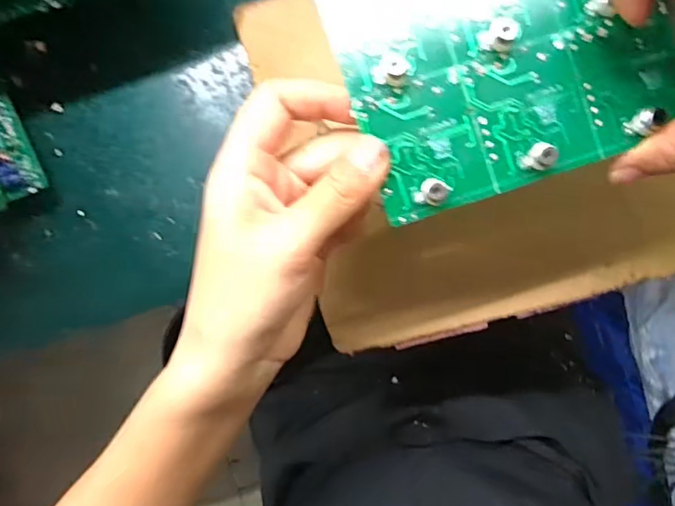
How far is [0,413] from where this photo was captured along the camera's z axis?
1135 mm

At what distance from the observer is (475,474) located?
1.157ft

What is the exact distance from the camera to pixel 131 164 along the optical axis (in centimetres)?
35.4

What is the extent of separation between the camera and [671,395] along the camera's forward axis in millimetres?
633

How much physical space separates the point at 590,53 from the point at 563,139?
37 millimetres

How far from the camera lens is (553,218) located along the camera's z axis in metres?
0.307

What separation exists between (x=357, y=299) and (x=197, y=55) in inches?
7.21

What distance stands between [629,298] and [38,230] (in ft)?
2.083

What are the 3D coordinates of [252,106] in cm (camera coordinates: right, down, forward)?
(-3.1, -5.8, 21.9)

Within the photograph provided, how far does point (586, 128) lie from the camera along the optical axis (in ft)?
0.655

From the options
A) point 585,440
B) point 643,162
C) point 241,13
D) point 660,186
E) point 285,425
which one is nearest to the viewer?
point 643,162

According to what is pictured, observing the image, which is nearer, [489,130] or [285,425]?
[489,130]

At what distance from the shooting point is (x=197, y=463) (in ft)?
0.869

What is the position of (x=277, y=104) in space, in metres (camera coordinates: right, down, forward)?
(-0.022, -0.060, 0.220)

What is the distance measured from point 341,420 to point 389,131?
12.44 inches

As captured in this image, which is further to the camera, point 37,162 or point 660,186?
point 37,162

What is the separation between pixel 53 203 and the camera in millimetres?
363

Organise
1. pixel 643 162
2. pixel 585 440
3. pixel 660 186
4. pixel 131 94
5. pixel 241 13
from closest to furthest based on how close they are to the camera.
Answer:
1. pixel 643 162
2. pixel 660 186
3. pixel 241 13
4. pixel 131 94
5. pixel 585 440

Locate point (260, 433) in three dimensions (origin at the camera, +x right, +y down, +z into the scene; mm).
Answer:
(-74, 188, 562)

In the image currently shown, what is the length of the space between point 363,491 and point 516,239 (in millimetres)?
228

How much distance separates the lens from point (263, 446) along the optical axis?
21.94 inches

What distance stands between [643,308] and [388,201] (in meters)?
0.574

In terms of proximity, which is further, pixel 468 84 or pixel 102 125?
pixel 102 125
